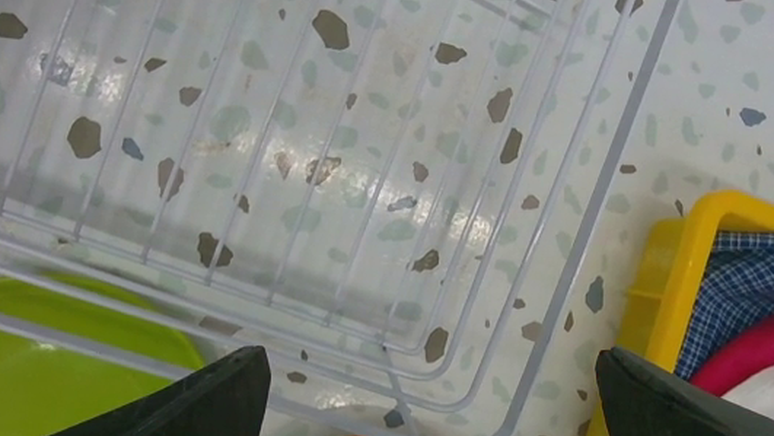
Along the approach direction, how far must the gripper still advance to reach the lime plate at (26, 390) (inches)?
2.1
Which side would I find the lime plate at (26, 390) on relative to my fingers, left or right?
left
